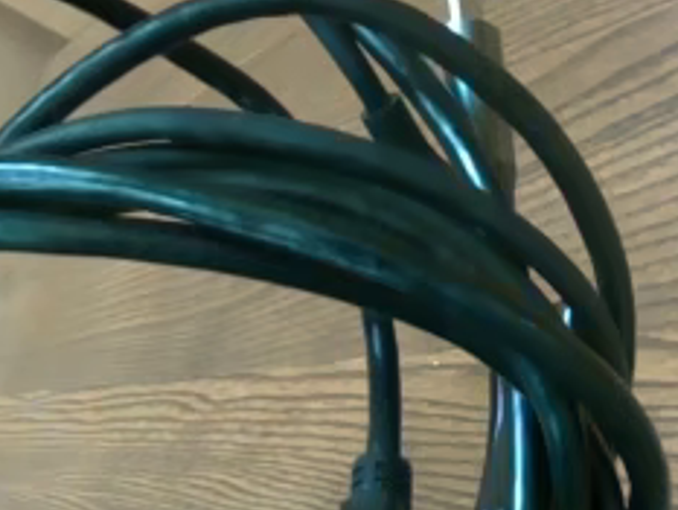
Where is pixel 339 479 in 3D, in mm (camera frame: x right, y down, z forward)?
(0, 91, 380)

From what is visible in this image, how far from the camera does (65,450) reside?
60.5 centimetres

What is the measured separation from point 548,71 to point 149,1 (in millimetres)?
500

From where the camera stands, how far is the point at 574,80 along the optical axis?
0.363 meters

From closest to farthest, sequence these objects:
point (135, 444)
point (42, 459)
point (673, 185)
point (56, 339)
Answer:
point (673, 185), point (135, 444), point (42, 459), point (56, 339)

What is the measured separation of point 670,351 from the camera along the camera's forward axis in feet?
0.941

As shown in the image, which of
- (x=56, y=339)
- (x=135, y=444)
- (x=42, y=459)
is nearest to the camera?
(x=135, y=444)

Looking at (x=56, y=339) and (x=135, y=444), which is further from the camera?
(x=56, y=339)

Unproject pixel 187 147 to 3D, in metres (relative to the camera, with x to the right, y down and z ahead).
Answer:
(-0.017, -0.012, 0.106)

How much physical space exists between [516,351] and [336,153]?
1.17 inches

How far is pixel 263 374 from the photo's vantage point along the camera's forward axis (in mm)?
454

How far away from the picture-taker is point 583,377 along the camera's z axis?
0.108 meters

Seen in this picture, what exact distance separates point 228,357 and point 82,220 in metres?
0.388

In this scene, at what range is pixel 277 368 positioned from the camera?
0.445 meters

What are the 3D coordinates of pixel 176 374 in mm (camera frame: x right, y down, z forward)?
(-91, 67, 521)

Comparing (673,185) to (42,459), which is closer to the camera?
(673,185)

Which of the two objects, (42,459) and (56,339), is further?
(56,339)

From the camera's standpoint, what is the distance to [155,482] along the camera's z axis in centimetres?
49.5

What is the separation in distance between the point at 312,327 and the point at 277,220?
33.7 cm

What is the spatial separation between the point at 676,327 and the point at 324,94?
0.877 ft

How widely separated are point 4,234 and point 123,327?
513 mm

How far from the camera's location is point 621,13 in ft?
1.174

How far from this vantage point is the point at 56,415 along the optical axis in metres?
0.639
